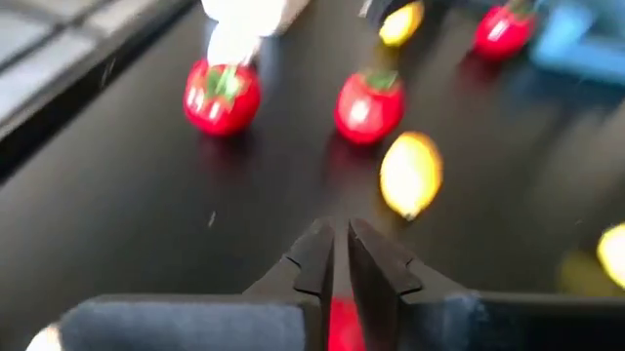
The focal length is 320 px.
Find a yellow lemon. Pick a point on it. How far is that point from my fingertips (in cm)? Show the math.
Where the fingertips would meet: at (343, 233), depth ≈ 11.0 cm
Yellow lemon: at (411, 171), depth ≈ 27.3 cm
Forward = object depth - fingertip depth = 27.3 - 11.0 = 16.3 cm
Right of the fingertips ≈ 7.4 cm
Down from the fingertips ≈ -2.5 cm
Straight-line distance = √(forward² + right² + down²) = √(16.3² + 7.4² + (-2.5)²) = 18.1 cm
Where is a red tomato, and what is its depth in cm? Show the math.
Location: (222, 93)
Opposite edges: (184, 92), (257, 105)
Span in pixels = √((257 - 184)² + (105 - 92)²) = 74 px
True span ≈ 6.6 cm
Distance from the camera = focal length × true span / span in pixels = 320 × 6.6 / 74 = 28.5 cm
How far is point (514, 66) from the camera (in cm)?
46.6
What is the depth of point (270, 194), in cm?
29.1
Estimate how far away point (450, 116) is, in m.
0.384
